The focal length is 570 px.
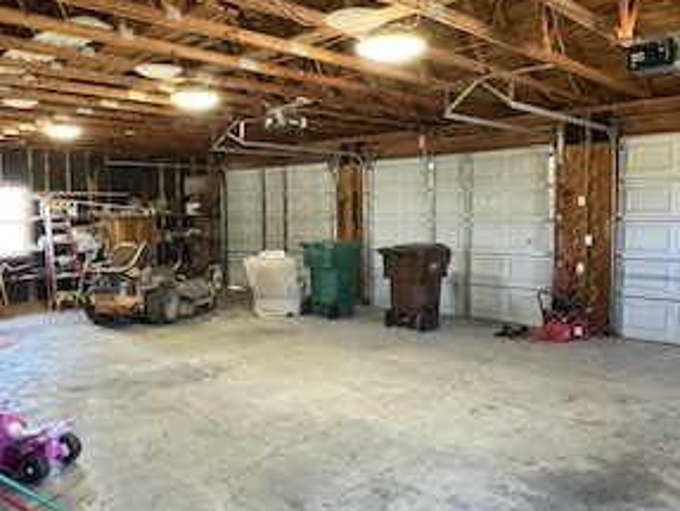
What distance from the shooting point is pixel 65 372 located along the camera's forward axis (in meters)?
5.41

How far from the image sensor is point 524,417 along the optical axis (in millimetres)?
4580

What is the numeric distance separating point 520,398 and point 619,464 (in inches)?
50.1

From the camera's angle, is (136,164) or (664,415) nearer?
(664,415)

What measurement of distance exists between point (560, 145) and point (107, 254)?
7058mm

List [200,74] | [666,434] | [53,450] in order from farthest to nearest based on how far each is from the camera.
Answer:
[200,74] → [666,434] → [53,450]

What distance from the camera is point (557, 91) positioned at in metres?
6.87

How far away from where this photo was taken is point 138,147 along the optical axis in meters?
10.7

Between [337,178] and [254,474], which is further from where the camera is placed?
[337,178]

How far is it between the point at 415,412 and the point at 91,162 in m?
8.68

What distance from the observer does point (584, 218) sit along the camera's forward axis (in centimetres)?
778

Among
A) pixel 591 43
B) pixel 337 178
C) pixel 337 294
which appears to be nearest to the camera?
pixel 591 43

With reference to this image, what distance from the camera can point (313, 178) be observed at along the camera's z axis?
10.7 metres

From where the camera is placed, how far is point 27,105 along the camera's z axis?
6168mm

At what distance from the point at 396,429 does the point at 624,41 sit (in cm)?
316

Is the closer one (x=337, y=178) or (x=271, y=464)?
(x=271, y=464)

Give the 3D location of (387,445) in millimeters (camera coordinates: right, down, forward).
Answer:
(273, 1274, 3925)

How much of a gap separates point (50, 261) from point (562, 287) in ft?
26.0

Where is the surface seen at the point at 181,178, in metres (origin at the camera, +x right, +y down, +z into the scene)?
(-3.59, -1.70, 12.20)

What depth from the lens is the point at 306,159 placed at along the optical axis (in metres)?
10.8

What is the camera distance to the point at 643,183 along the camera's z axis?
294 inches

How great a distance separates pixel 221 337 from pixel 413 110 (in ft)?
13.0

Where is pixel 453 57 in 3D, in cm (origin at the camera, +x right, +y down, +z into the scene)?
(91, -168, 502)
